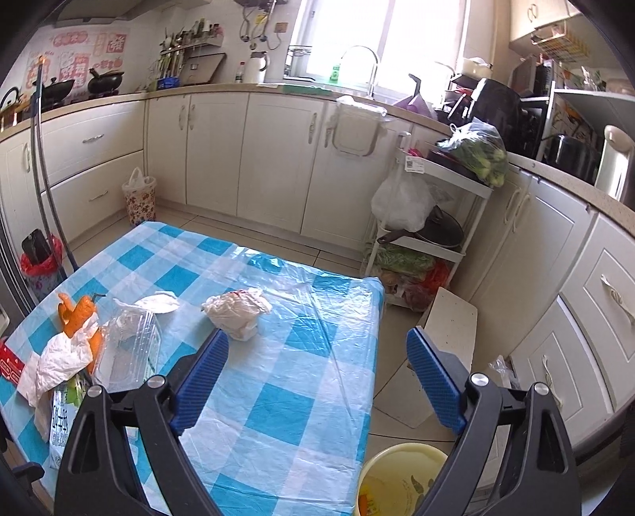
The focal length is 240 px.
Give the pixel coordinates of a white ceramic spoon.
Can't see any white ceramic spoon

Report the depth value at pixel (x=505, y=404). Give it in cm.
5.3 centimetres

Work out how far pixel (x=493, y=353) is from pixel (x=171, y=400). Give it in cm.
77.4 centimetres

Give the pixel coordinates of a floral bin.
(x=139, y=199)

